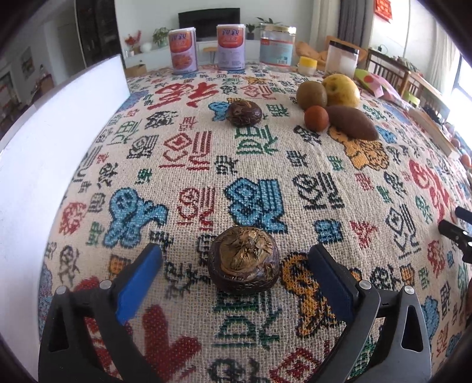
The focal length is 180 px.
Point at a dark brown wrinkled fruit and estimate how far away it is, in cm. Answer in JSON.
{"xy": [243, 259], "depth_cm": 8.6}
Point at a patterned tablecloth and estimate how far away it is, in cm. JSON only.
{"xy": [189, 153], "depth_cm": 17.1}
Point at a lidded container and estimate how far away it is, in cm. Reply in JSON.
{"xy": [342, 60], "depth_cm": 30.5}
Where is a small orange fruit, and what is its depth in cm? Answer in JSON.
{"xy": [316, 118], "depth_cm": 17.9}
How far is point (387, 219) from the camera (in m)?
0.121
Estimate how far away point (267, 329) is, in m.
0.083
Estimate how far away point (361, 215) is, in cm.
12.6
